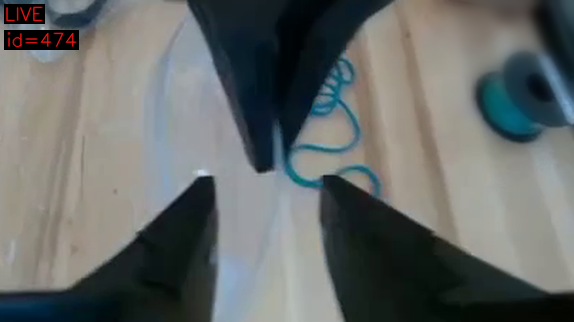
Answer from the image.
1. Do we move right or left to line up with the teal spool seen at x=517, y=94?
right
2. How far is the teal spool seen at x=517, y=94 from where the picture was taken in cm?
35.8 cm
